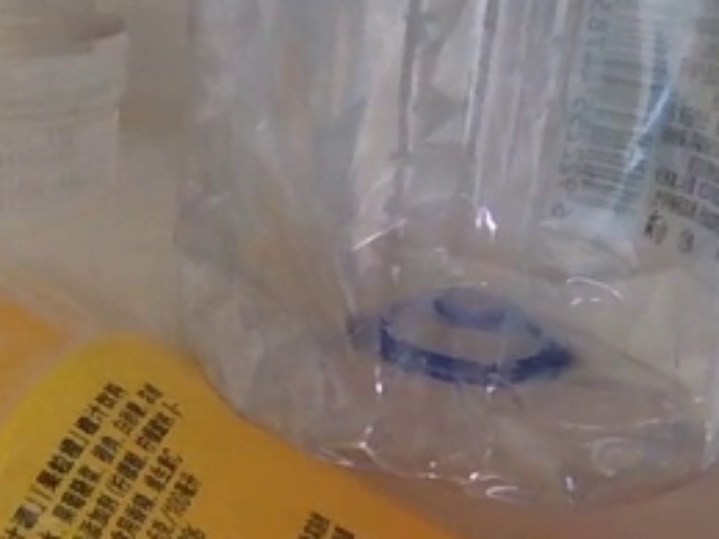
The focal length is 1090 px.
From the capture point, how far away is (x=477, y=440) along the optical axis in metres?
0.135

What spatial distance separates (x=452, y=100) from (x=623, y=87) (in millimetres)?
19

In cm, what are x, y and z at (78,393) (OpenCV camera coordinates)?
(-2.6, 1.2, 10.0)

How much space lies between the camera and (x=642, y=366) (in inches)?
5.06

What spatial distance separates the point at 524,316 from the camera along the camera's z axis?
13.0 cm

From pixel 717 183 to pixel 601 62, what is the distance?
0.019 metres

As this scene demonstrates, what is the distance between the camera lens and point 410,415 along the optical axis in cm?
13.6

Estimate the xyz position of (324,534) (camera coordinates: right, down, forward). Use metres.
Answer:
(-0.003, 0.025, 0.099)

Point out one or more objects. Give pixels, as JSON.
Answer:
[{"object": "clear ribbed bottle", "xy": [529, 26]}]

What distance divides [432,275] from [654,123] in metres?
0.031

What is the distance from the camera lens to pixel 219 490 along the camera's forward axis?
0.099m

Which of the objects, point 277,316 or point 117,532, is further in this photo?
point 277,316

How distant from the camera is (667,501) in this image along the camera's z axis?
0.133 m

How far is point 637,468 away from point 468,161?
0.142 feet

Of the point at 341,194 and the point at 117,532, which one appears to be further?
the point at 341,194

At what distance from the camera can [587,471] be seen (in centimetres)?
13.4

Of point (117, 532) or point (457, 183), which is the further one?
point (457, 183)

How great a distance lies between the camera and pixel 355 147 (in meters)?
0.130
